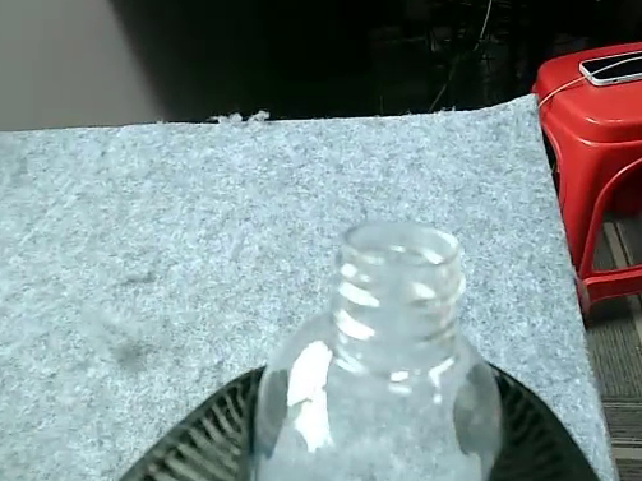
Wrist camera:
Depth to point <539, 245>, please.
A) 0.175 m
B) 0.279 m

B) 0.279 m

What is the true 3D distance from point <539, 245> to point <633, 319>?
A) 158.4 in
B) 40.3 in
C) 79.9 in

B) 40.3 in

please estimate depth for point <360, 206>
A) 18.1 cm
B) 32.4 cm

B) 32.4 cm

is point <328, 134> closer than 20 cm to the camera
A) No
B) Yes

A) No

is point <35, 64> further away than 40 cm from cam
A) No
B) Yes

B) Yes

